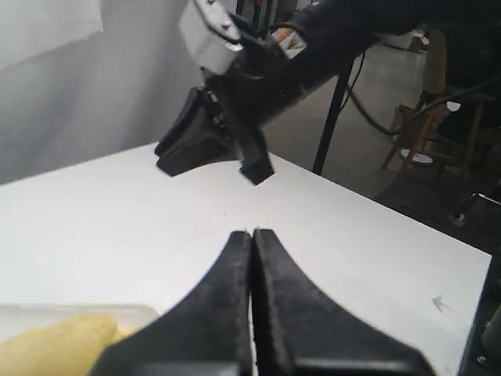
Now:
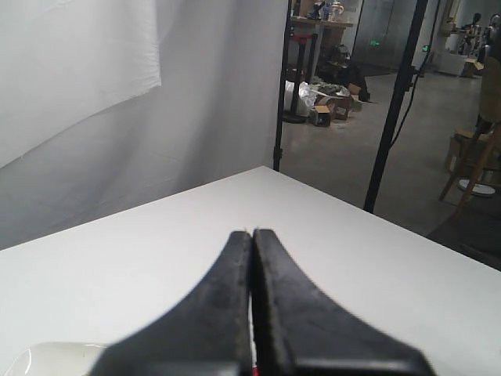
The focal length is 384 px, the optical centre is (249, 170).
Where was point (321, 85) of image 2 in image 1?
hidden
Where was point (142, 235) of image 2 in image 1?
[83, 190]
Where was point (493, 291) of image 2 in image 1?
[429, 247]
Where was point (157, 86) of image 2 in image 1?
[99, 31]
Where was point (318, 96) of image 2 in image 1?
hidden
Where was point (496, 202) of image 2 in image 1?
[433, 170]
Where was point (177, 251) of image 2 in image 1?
[123, 207]
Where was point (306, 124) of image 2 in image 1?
hidden
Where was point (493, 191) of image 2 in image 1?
[431, 160]
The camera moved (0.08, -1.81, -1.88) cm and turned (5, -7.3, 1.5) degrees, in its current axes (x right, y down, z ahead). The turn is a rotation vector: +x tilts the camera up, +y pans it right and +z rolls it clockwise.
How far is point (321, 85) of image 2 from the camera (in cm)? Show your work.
Match in image 1: hidden, so can't triangulate
Depth: about 396.5 cm
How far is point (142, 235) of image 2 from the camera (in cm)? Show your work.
Match in image 1: (83, 190)
Lens distortion: small
Corrected for the turn = (83, 190) rotated by (-5, 7.3, -1.5) degrees = (138, 226)
Parallax in y = 226 - 235 = -9 px, too small to triangulate
Depth: about 69.8 cm
